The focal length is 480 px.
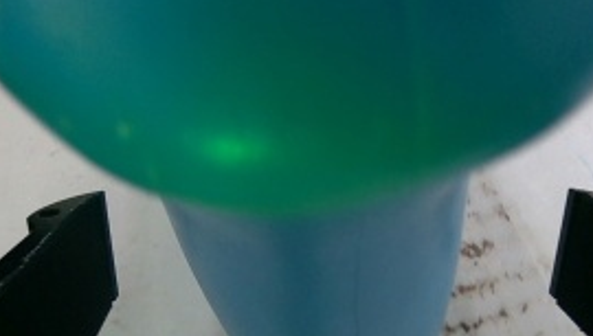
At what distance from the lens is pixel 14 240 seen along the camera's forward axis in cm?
18.5

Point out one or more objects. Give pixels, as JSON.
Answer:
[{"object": "bottle", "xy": [321, 280]}]

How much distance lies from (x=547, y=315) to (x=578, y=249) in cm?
7.5

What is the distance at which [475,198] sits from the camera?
0.590 feet

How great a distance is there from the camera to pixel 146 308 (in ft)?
0.54

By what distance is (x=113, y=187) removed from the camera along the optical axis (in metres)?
0.20

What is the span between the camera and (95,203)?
92 millimetres

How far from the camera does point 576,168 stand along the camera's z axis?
0.604 feet

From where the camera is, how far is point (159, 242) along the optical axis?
0.18 meters

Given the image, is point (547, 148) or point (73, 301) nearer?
point (73, 301)

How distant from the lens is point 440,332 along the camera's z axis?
0.15 metres

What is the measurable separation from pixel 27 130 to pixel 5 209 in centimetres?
4.3

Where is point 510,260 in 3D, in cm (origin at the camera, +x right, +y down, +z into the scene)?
(7.4, 3.2, 16.6)

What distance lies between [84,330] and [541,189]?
0.16 meters

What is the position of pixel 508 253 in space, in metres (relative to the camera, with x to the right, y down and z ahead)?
(0.073, 0.030, 0.167)

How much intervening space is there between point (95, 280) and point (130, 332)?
0.265ft
